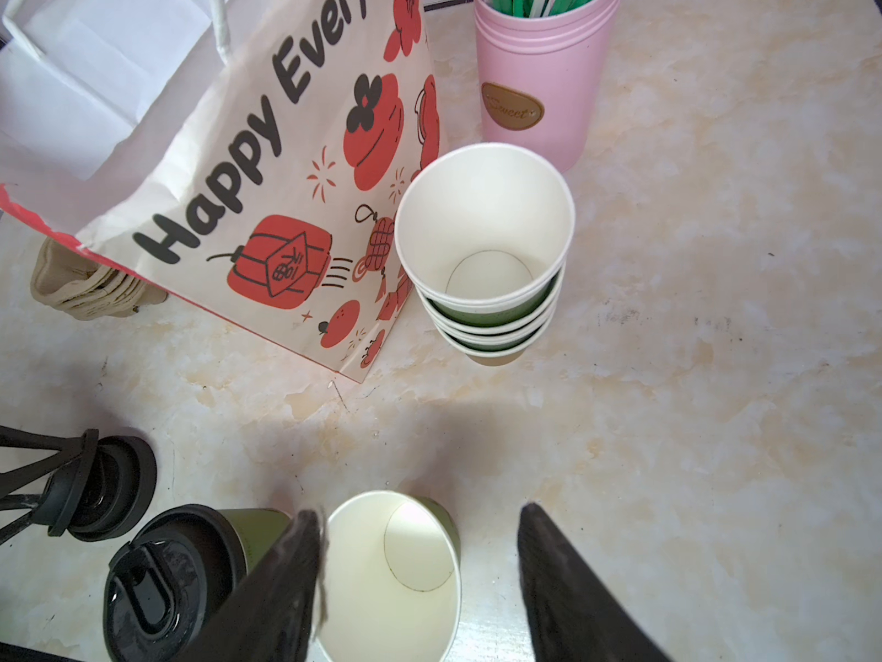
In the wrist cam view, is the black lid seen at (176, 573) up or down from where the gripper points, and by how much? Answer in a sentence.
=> Go 5.3 inches down.
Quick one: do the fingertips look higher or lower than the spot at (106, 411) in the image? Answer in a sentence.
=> The fingertips are lower in the image.
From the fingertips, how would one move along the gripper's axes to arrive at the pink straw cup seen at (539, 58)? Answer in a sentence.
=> The move is 3.6 inches right, 4.7 inches up and 9.7 inches forward.
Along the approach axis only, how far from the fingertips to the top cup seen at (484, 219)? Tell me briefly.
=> Around 7.1 inches to go.
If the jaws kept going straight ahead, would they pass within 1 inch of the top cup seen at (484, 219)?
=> no
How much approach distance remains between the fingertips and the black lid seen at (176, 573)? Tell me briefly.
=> About 2.7 inches.
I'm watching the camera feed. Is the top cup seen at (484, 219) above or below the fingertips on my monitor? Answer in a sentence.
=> In the photo, the top cup seen at (484, 219) is above the fingertips.
